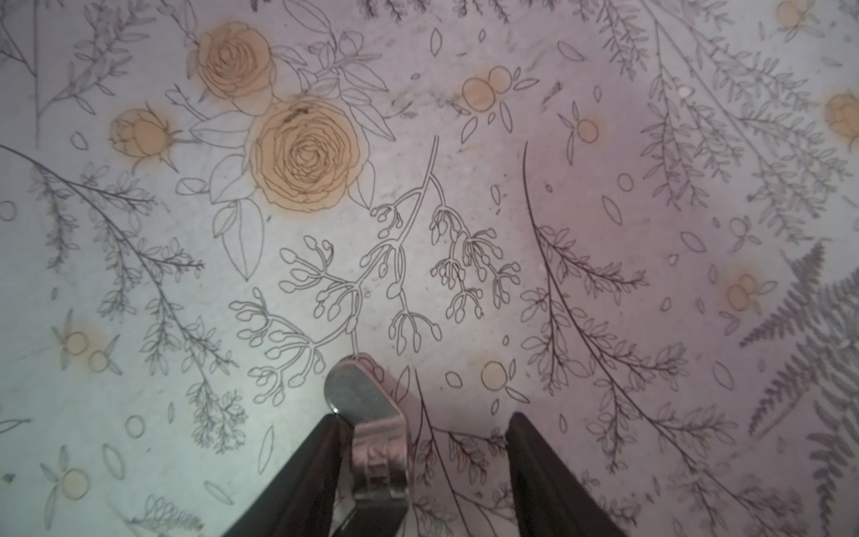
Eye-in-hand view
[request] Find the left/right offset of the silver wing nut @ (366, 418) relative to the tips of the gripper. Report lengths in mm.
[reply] left by 17
